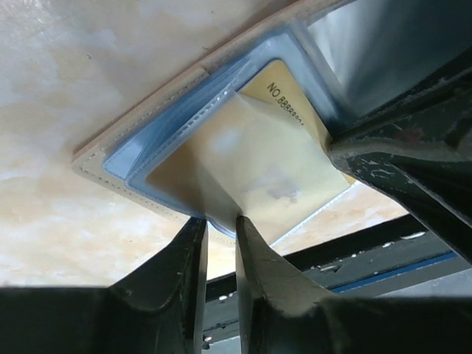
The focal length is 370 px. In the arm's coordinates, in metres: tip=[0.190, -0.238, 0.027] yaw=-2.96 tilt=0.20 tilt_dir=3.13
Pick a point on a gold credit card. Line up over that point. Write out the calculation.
Gold credit card: at (250, 167)
Where the gripper would land: (219, 225)
Error right in the image ≈ 0.011 m
Error up in the image ≈ 0.032 m
Image right, in the arm's axes = (cos(yaw), sin(yaw)) = (cos(-2.96), sin(-2.96)) = (-0.984, -0.181)
Image up, in the arm's axes = (-sin(yaw), cos(yaw)) = (0.181, -0.984)
Move = error right × image right + error up × image up = 0.011 × (-0.984, -0.181) + 0.032 × (0.181, -0.984) = (-0.005, -0.033) m
Target = tip + move = (0.190, -0.238) + (-0.005, -0.033) = (0.185, -0.271) m
Distance to move = √((-0.005)² + (-0.033)²) = 0.033 m
Lined up before the move (within 0.02 m)? 0.033 ≥ 0.02, so no
